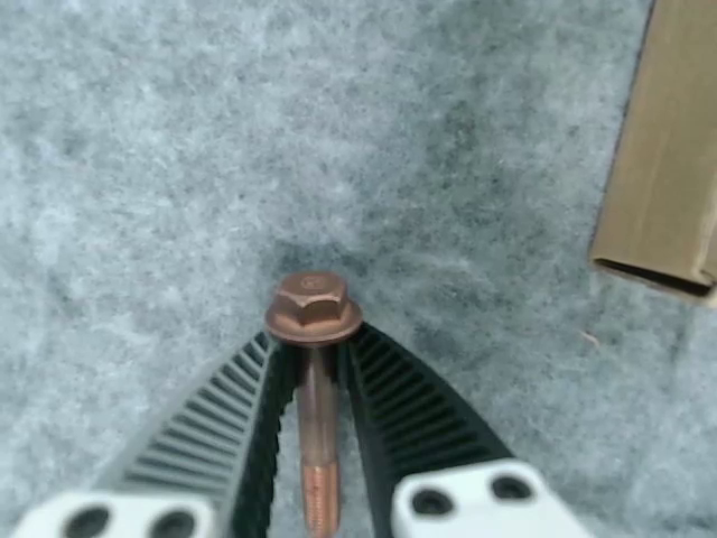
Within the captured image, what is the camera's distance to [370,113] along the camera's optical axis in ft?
0.446

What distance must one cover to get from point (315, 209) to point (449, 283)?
1.69 inches

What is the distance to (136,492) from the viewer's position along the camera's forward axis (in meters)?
0.077

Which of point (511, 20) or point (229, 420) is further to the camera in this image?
point (511, 20)

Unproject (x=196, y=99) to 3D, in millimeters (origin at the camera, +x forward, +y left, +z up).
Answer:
(131, 42, 45)

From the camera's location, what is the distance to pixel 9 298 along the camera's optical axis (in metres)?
0.131

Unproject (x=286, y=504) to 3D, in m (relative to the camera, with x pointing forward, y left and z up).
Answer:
(0.142, 0.020, -0.065)

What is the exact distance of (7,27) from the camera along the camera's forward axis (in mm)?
125

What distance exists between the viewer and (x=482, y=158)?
140 mm

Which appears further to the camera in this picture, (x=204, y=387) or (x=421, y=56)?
(x=421, y=56)

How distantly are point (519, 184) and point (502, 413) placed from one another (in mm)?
66

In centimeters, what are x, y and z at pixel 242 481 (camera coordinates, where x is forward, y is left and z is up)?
(8.0, 1.8, -3.3)

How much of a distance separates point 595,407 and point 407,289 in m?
0.067

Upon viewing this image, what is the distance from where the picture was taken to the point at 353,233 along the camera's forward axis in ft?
0.453

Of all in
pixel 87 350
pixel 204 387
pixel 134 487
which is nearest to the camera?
pixel 134 487

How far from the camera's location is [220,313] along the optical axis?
13.6 centimetres

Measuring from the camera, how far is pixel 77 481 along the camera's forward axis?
136 mm

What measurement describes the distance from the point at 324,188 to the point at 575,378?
0.091 meters

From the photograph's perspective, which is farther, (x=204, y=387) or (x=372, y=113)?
(x=372, y=113)

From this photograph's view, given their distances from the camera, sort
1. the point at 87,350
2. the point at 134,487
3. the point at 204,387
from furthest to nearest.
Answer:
the point at 87,350, the point at 204,387, the point at 134,487

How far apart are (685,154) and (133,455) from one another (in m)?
0.126

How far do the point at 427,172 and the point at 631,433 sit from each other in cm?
9.9

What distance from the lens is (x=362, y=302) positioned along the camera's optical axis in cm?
14.0
